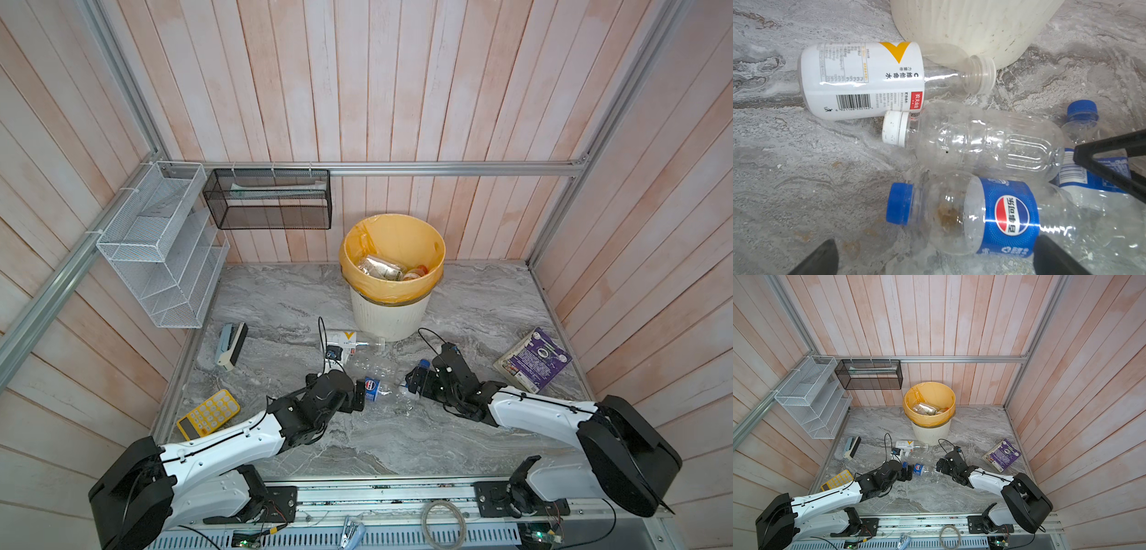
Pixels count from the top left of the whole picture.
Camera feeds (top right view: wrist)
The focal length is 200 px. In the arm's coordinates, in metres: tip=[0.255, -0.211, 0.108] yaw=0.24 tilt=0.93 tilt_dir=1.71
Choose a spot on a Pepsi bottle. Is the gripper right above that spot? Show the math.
Pepsi bottle: pixel (1005, 216)
Spot straight below the gripper: (918, 245)
Offset right in the image ≈ 0.058 m
Offset up in the image ≈ 0.018 m
Image right, in the arm's axes = (cos(yaw), sin(yaw)) = (cos(0.24), sin(0.24)) = (0.971, 0.238)
Image up, in the arm's axes = (-sin(yaw), cos(yaw)) = (-0.238, 0.971)
Move = offset right · image right + offset up · image up = 0.058 · (0.971, 0.238) + 0.018 · (-0.238, 0.971) = (0.052, 0.031) m
New position = tip + move = (0.255, -0.211) + (0.052, 0.031) = (0.307, -0.180) m
Length of the move = √(0.052² + 0.031²) = 0.061 m
Lined up (within 0.02 m)? 0.061 ≥ 0.02, so no
